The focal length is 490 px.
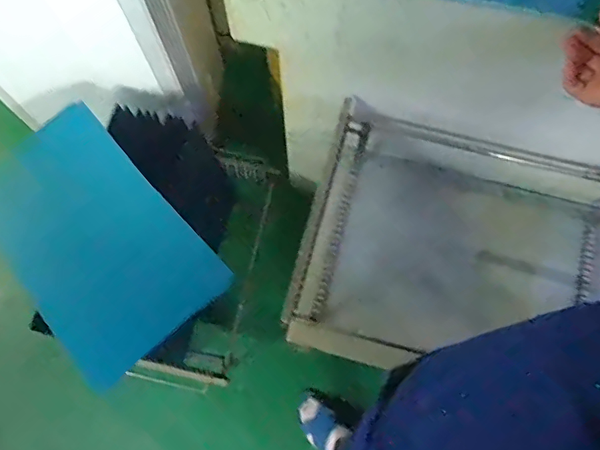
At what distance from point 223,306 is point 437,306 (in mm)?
678

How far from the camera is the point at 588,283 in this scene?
3.296ft

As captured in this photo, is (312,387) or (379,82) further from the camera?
(312,387)

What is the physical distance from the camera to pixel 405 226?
1.075 metres

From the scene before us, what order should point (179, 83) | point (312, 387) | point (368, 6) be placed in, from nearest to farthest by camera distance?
point (368, 6) → point (179, 83) → point (312, 387)

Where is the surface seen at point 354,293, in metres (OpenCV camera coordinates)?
(0.112, 0.140, 1.010)

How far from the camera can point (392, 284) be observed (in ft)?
3.361

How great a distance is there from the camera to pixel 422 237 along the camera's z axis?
1071mm

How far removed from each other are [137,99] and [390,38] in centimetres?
85.3

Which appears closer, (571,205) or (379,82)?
(379,82)

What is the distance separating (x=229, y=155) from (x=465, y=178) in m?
0.671

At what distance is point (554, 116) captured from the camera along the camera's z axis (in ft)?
2.668

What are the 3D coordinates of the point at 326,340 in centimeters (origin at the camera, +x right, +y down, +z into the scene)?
(5.1, 22.8, 97.0)

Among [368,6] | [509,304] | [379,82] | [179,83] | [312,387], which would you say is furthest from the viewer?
[312,387]

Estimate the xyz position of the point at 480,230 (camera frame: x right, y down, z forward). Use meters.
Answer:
(0.389, 0.012, 1.067)

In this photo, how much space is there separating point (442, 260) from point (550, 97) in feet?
1.315

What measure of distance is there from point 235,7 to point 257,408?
3.488ft

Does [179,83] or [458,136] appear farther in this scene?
[179,83]

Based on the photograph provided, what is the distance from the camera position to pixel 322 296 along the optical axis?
0.990m

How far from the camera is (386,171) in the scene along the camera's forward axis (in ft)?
3.623

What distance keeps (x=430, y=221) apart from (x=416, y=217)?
30 millimetres

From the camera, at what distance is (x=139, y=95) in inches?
53.69

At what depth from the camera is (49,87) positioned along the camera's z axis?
52.64 inches
